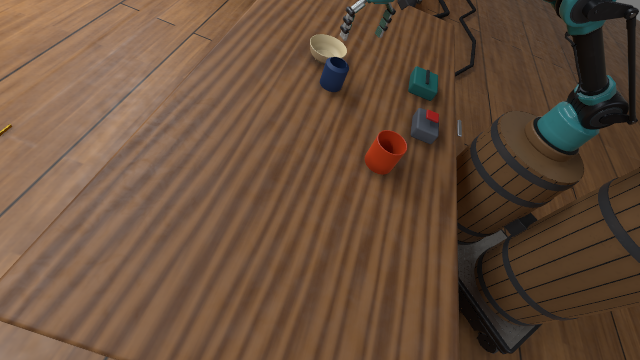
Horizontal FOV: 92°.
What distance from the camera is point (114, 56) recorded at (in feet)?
6.07

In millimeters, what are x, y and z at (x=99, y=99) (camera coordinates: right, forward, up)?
(-1169, 1656, 427)

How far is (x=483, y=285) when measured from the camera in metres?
1.42

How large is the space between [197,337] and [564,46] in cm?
513.3

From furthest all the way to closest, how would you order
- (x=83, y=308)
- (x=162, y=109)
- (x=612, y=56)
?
(x=612, y=56)
(x=162, y=109)
(x=83, y=308)

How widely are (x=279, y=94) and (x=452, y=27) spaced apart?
1.16 meters

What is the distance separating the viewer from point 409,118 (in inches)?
43.44

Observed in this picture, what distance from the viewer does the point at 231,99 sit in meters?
0.92

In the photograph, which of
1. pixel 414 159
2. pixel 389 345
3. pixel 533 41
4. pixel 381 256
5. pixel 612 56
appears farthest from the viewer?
pixel 612 56

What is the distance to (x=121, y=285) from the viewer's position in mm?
587

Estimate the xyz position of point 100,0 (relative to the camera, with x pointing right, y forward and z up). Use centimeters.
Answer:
(-146.7, 208.7, 120.0)

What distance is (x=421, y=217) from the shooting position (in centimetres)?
87.1

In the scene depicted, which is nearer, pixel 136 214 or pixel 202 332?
pixel 202 332

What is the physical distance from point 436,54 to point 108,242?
141.9 cm

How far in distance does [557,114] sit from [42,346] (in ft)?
6.40

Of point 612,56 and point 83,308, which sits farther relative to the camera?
point 612,56

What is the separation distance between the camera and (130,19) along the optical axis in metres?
2.06

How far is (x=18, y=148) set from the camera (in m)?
1.40

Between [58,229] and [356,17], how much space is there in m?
1.33

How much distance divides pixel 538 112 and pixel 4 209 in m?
3.69

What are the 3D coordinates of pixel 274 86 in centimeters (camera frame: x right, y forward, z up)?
(-14.7, 100.6, 30.1)

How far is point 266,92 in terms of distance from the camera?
98.1 centimetres

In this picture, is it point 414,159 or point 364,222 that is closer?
point 364,222
